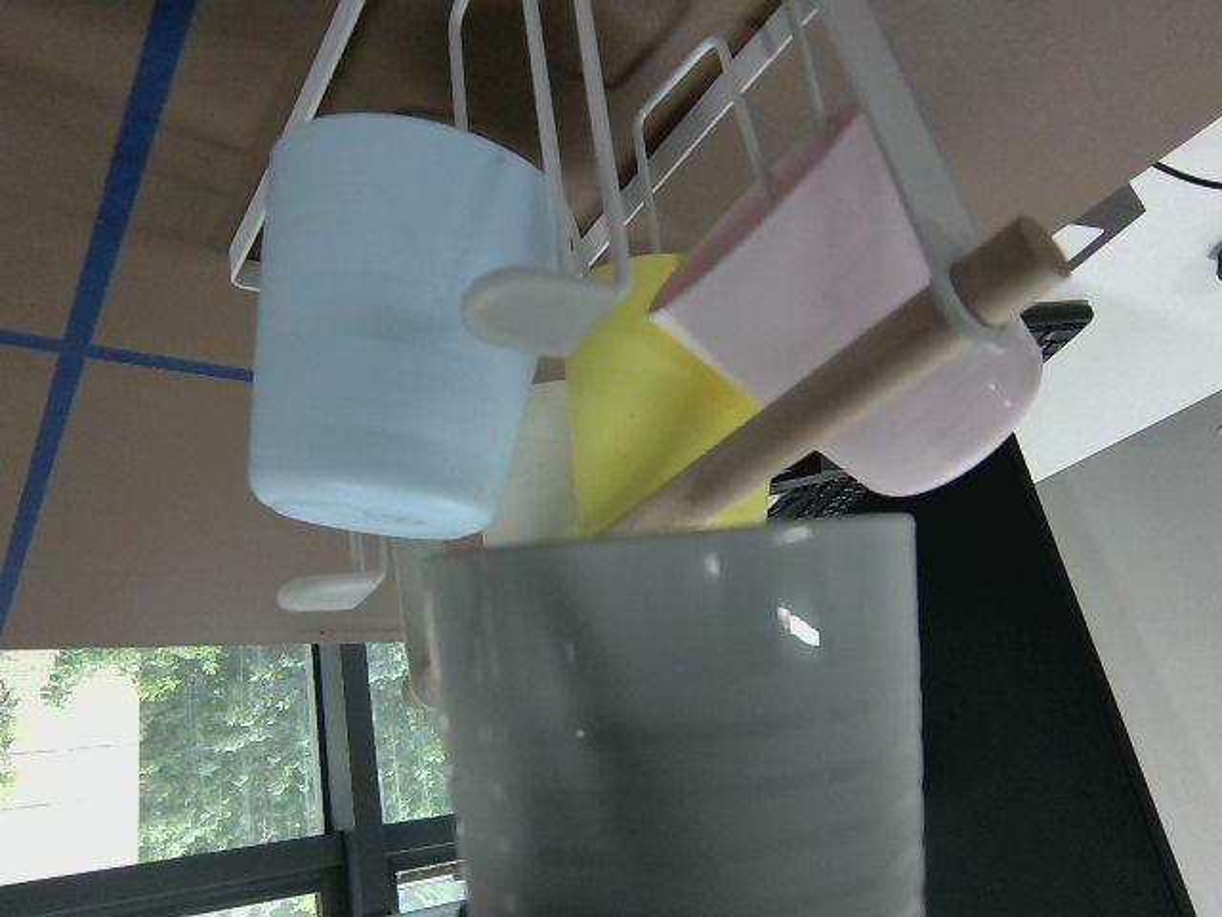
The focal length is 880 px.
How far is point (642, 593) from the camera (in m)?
0.09
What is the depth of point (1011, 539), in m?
0.52
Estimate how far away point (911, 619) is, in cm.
10.8
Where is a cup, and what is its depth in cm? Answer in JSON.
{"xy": [680, 711], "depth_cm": 9.5}
